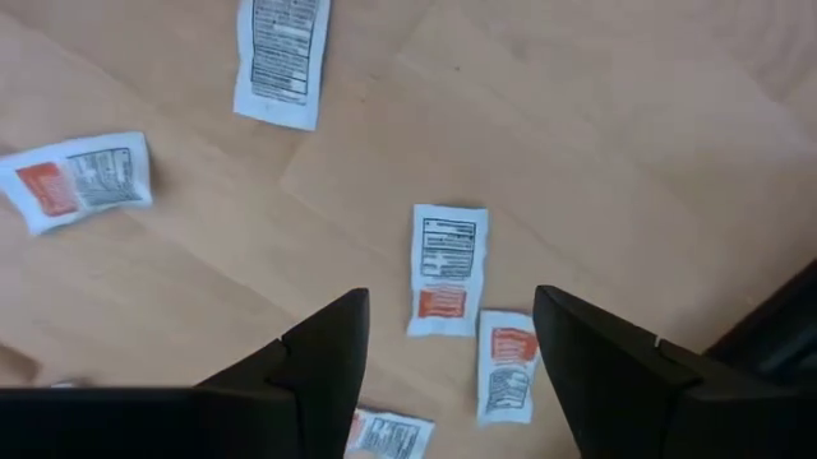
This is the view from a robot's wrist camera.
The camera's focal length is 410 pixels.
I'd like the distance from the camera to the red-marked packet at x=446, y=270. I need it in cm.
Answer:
The red-marked packet at x=446, y=270 has a depth from the camera of 17.7 cm.
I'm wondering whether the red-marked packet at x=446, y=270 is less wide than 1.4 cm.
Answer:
No
